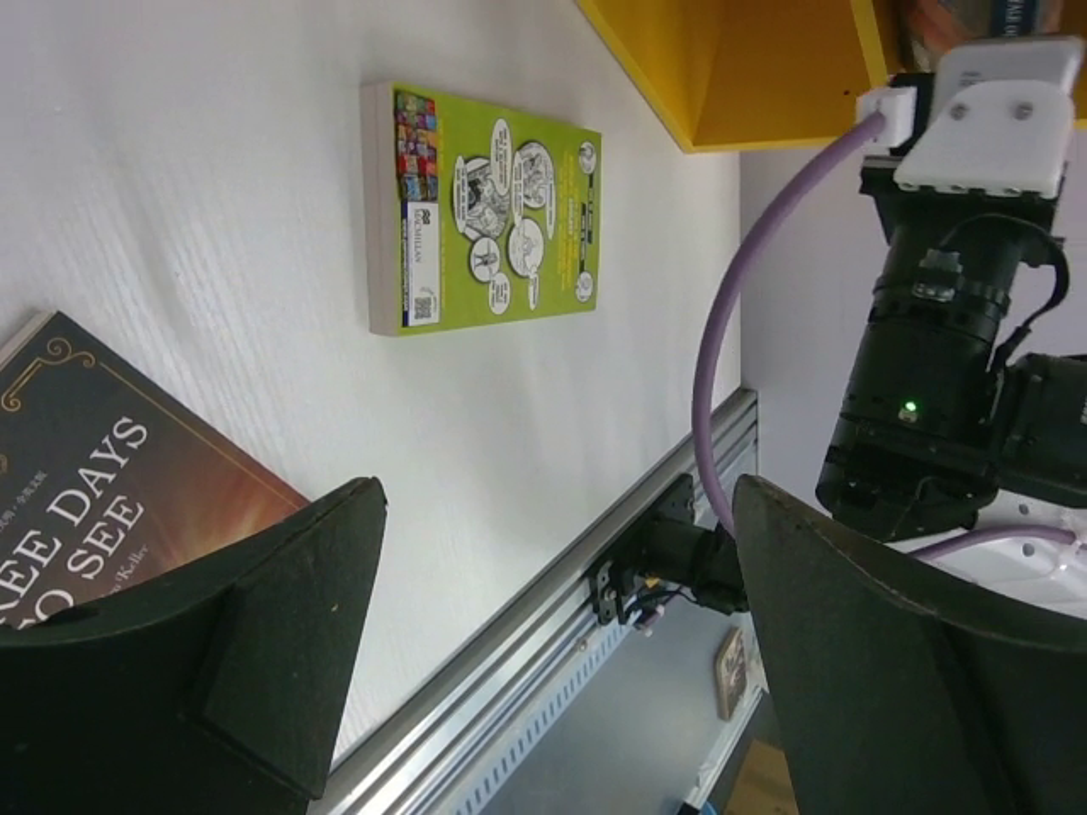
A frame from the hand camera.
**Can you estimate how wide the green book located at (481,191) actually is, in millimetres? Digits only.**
129

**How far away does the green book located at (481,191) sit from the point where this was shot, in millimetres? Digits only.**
394

